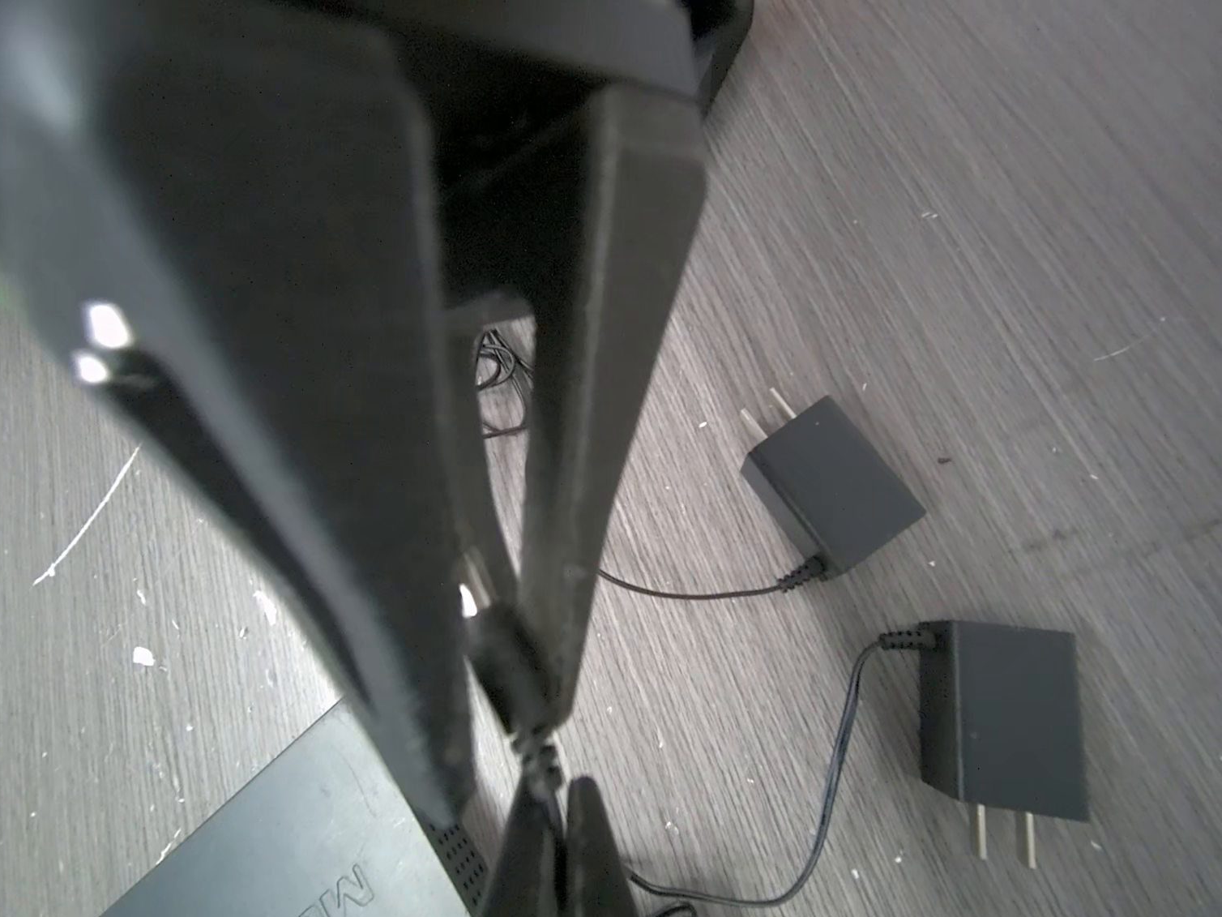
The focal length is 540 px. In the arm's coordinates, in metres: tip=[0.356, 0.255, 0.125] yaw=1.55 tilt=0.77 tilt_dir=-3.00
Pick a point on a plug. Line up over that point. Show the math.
Plug: pixel (998, 676)
Spot straight below the gripper: (573, 802)
Error right in the picture: about 0.116 m
Error up in the picture: about 0.017 m
Picture right, in the arm's axes = (cos(yaw), sin(yaw)) = (cos(1.55), sin(1.55)) = (0.021, 1.000)
Picture up, in the arm's axes = (-sin(yaw), cos(yaw)) = (-1.000, 0.021)
Move = error right * picture right + error up * picture up = 0.116 * (0.021, 1.000) + 0.017 * (-1.000, 0.021) = (-0.015, 0.116) m
Target = tip + move = (0.356, 0.255) + (-0.015, 0.116) = (0.341, 0.371) m
Distance to move = sqrt((-0.015)^2 + 0.116^2) = 0.117 m
Lined up already (within 0.02 m)? 0.117 >= 0.02, so no
